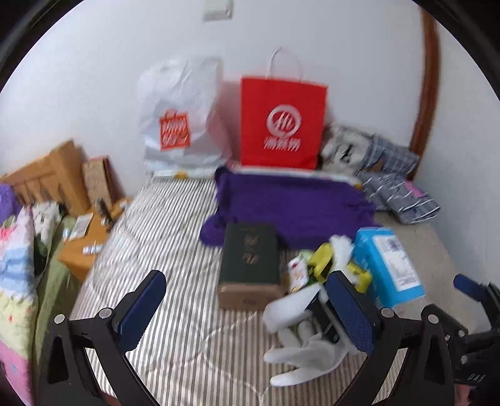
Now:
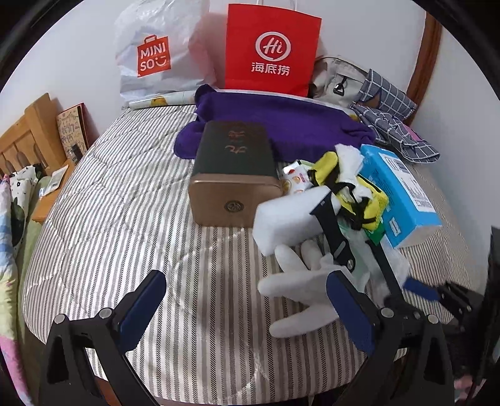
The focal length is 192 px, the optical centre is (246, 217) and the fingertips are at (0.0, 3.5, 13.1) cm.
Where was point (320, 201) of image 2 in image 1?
[312, 299]
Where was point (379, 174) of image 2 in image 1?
[370, 258]
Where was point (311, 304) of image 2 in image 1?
[301, 366]
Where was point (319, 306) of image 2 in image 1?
[307, 368]
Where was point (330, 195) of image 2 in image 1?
[319, 293]
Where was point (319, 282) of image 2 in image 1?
[308, 354]
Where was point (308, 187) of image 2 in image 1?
[304, 283]
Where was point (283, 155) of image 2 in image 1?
[289, 244]
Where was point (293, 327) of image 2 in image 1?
[288, 379]
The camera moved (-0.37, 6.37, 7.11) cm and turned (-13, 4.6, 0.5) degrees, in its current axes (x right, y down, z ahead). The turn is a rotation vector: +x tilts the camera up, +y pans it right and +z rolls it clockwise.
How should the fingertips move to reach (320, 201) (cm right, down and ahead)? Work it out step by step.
Match in image 1: (312, 299)
Lens distortion: too large to triangulate
Estimated depth ≈ 15.5 cm
Right of the camera ≈ 6.3 cm
Down from the camera ≈ -1.3 cm
Offset = (right, down, depth) - fingertips = (6.3, -1.3, 15.5) - (0.0, 3.5, 13.1) = (6.3, -4.8, 2.4) cm
Is that point where the fingertips would close? no
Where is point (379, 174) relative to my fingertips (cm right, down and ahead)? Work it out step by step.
Match in image 1: (370, 258)
Lens distortion: too large to triangulate
Estimated depth ≈ 21.8 cm
Right of the camera ≈ 18.5 cm
Down from the camera ≈ -6.0 cm
Offset = (right, down, depth) - fingertips = (18.5, -6.0, 21.8) - (0.0, 3.5, 13.1) = (18.5, -9.5, 8.7) cm
Is that point where the fingertips would close? no
